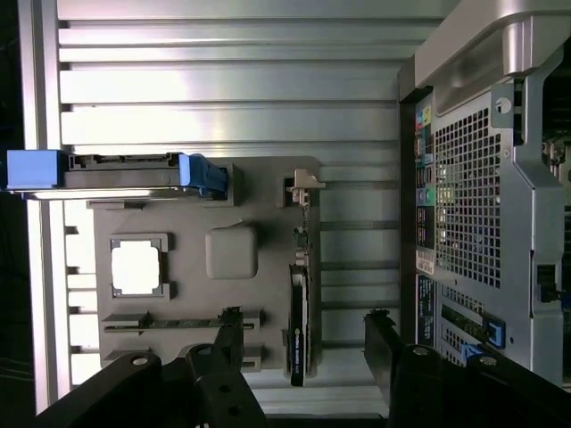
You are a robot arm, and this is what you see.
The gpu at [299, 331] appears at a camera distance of 26.8 centimetres.
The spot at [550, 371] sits 18.1 centimetres from the camera.
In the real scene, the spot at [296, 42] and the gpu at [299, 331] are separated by 26.6 centimetres, point to point.
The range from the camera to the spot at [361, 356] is 35.0 centimetres.
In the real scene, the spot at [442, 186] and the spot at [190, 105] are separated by 24.1 centimetres, point to point.
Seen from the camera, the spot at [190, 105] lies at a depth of 34.1 centimetres.
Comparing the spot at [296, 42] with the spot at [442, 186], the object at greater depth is the spot at [296, 42].
